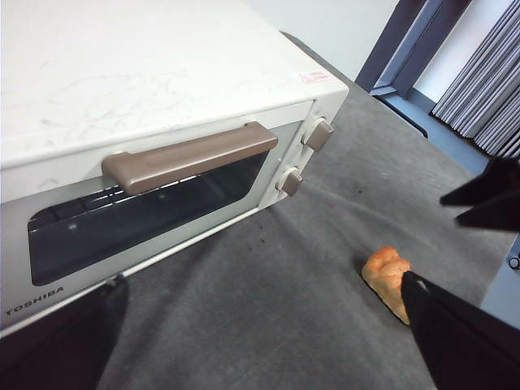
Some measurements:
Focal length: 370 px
<question>Distance between end-effector fingertips and the golden-orange bread at (385, 267), in mm? Digits only.</question>
<answer>395</answer>
